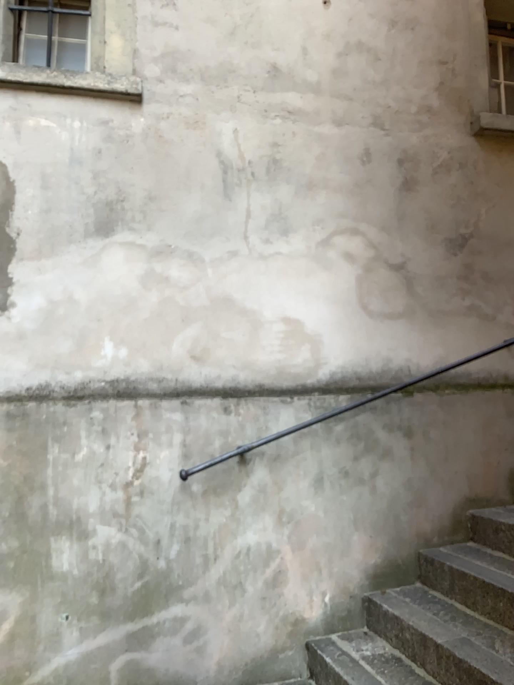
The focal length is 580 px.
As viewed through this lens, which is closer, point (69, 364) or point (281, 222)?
point (69, 364)

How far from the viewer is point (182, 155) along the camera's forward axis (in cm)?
304

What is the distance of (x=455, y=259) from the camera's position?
3.34m

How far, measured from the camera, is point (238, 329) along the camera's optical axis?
2943 mm

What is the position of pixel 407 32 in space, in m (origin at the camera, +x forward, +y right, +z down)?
(3.42, 0.88, -1.83)

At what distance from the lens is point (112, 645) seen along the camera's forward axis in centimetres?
245

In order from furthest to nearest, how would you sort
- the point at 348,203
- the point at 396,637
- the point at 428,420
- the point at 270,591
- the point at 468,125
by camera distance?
1. the point at 468,125
2. the point at 348,203
3. the point at 428,420
4. the point at 270,591
5. the point at 396,637

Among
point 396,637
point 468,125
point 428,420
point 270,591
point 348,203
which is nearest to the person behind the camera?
point 396,637

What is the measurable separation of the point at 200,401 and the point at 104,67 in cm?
184

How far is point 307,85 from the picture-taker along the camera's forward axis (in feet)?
10.7

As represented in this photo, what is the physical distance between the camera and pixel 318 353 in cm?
300

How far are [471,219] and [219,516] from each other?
223cm

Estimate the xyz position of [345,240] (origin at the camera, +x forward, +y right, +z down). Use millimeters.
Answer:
(3195, 484, -553)

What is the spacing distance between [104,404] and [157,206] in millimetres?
1048

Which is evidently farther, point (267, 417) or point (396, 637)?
point (267, 417)

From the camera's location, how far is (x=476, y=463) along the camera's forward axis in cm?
303

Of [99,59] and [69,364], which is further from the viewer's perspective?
[99,59]

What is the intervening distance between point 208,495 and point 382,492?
88 cm

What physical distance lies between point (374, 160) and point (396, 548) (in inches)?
83.3

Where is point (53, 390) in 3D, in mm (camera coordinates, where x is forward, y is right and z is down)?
(2631, -933, 229)

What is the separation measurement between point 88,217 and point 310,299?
3.97 ft

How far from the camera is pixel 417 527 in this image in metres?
2.89

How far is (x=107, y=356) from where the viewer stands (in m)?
2.74
